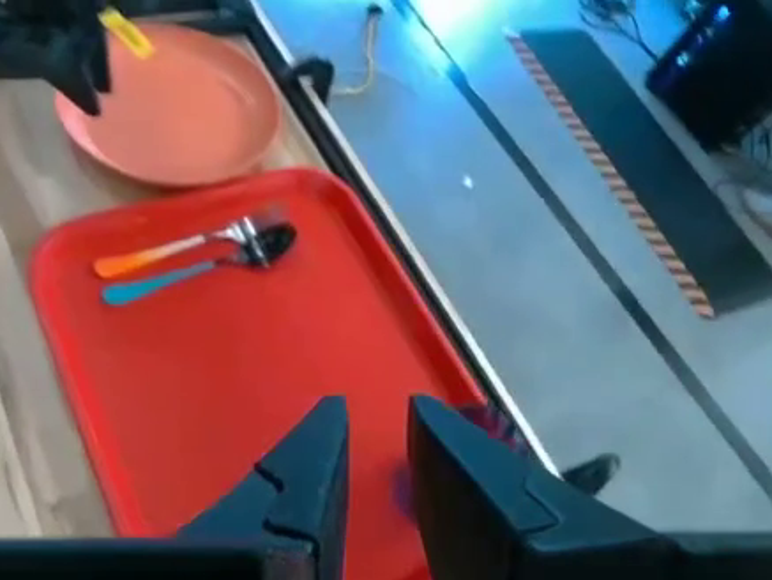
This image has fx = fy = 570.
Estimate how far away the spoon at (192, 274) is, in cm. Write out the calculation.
Physical span: about 19.9 cm
Endpoints: (111, 305), (295, 237)
Span in the image = sqrt((295 - 111)^2 + (305 - 237)^2) = 196 px
Depth = focal length * physical span / span in the image = 570 * 19.9 / 196 = 57.9 cm
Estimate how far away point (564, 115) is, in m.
2.360
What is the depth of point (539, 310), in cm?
181.2
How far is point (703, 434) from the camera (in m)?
1.726
